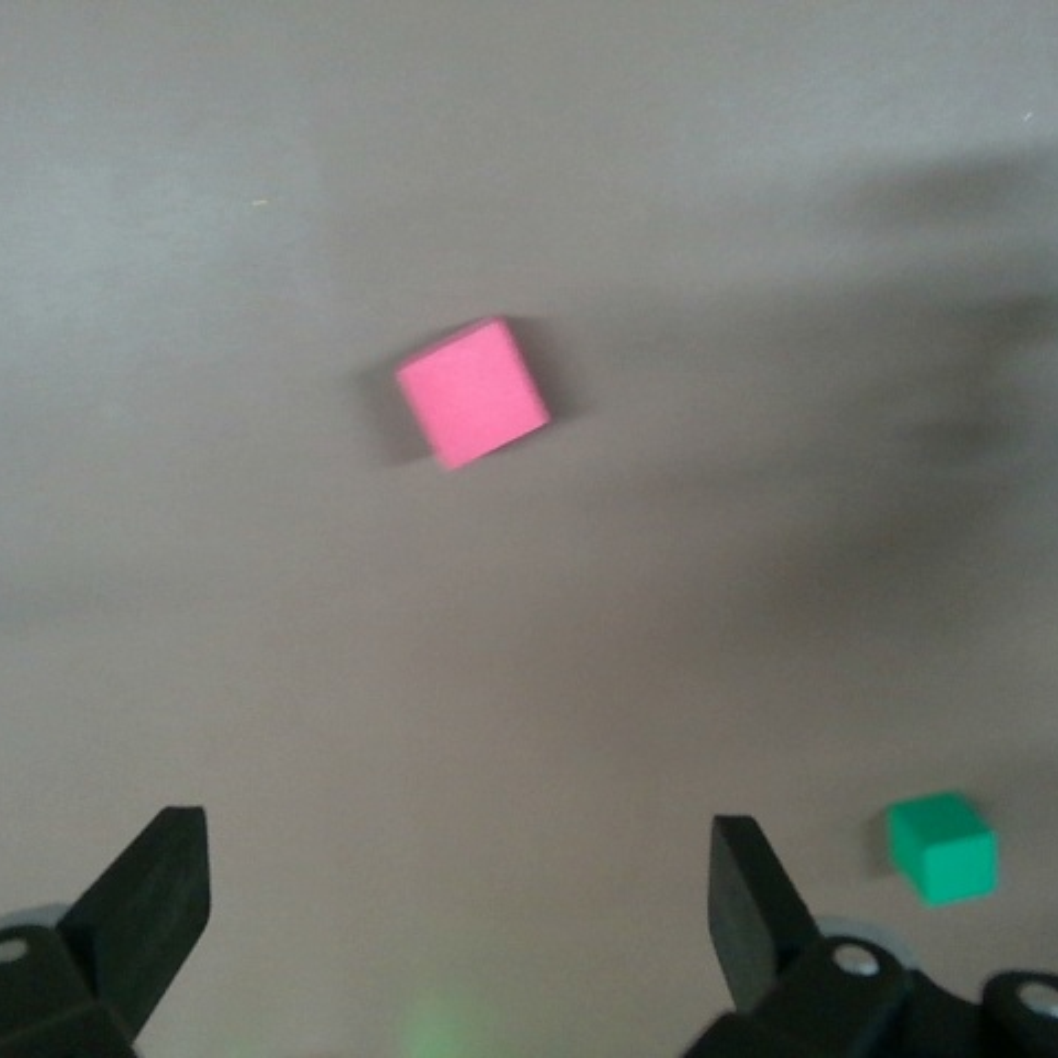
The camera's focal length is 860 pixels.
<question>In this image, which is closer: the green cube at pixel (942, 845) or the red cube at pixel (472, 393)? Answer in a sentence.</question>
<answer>Of the green cube at pixel (942, 845) and the red cube at pixel (472, 393), the shallower in depth is the red cube.</answer>
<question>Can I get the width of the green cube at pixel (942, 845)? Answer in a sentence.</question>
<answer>The breadth of the green cube at pixel (942, 845) is about 7.2 centimeters.</answer>
